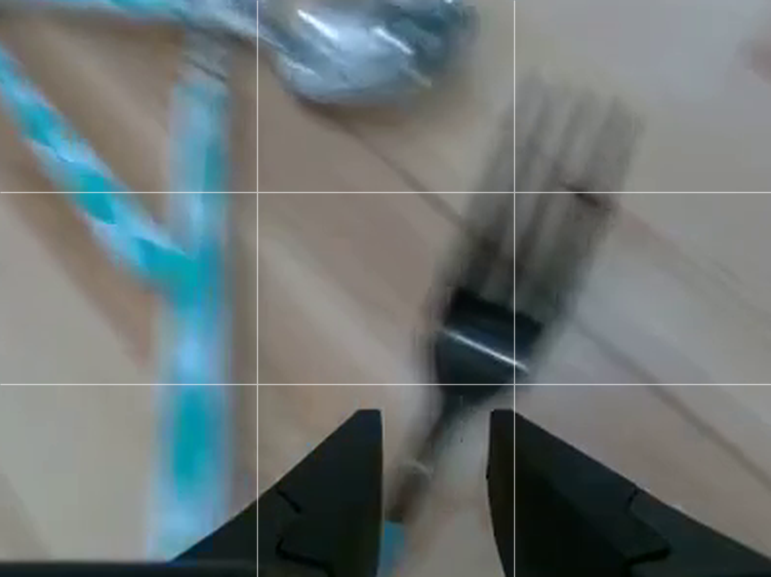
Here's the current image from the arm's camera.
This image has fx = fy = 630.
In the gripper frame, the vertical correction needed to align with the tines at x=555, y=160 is 4.0 centimeters up.
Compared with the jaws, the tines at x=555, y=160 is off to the right.
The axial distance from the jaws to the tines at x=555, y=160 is 5.8 centimeters.
